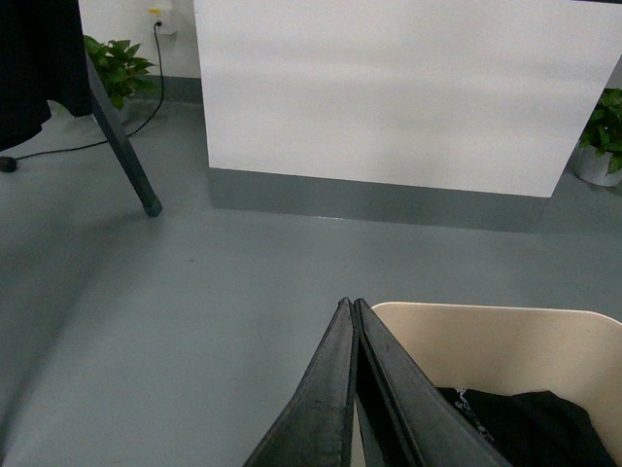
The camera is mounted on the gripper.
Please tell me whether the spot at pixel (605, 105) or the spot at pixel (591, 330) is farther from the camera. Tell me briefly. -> The spot at pixel (605, 105) is farther.
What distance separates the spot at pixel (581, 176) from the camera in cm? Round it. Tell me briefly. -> It's roughly 130 cm from the lens.
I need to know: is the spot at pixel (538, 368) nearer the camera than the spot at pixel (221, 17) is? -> Yes.
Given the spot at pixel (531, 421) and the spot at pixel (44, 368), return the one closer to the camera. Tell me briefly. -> It looks like the spot at pixel (531, 421) is nearer.
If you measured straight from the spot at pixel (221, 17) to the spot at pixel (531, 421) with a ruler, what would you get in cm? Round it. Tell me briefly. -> They're about 89 cm apart.
